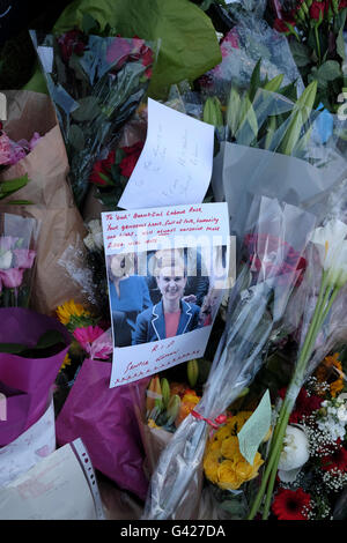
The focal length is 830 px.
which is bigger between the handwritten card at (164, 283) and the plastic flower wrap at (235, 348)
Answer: The plastic flower wrap.
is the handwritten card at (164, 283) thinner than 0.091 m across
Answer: No.
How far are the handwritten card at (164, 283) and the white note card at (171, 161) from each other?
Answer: Around 0.20 m.
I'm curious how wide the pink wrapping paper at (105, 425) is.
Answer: Around 0.15 m.
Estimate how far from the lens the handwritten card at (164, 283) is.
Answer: Around 1.29 m.
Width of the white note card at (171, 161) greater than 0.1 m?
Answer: Yes.
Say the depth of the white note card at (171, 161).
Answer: Around 1.33 m.
